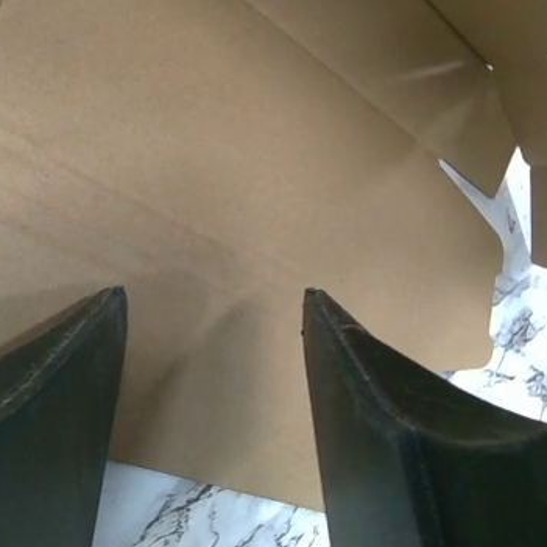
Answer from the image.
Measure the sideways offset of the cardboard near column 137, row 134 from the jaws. My estimate is 2.1 cm left.
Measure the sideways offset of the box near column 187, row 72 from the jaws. My estimate is 0.8 cm left.
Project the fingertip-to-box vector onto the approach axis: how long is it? Approximately 6.7 cm.
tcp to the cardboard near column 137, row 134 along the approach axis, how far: Approx. 4.4 cm.
